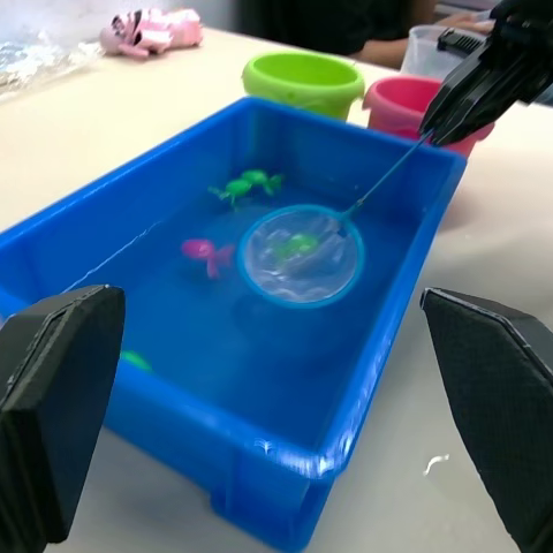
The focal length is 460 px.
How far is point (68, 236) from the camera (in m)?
0.263
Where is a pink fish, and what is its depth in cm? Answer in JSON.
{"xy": [199, 250], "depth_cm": 32.2}
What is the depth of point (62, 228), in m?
0.258
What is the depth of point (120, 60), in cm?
74.2
